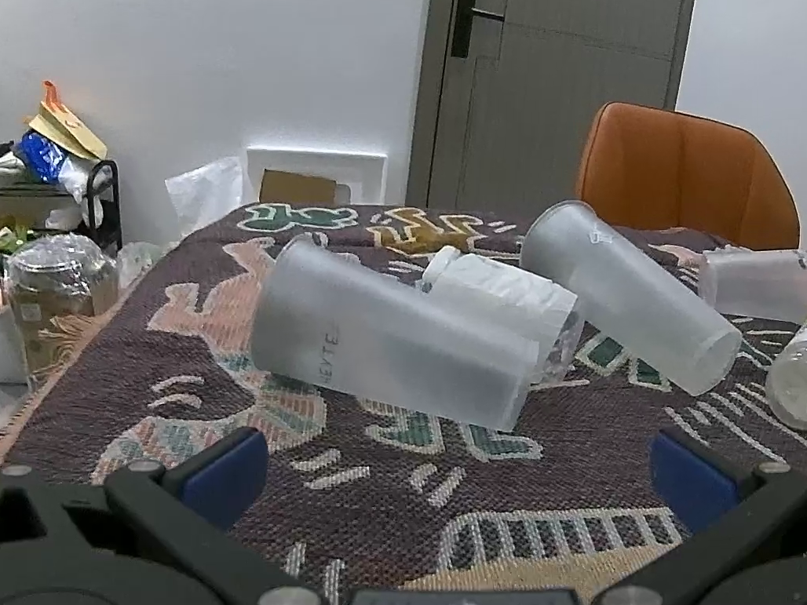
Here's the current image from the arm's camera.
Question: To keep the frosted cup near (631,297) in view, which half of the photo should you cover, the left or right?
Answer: left

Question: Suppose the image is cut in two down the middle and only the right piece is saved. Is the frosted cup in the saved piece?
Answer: yes

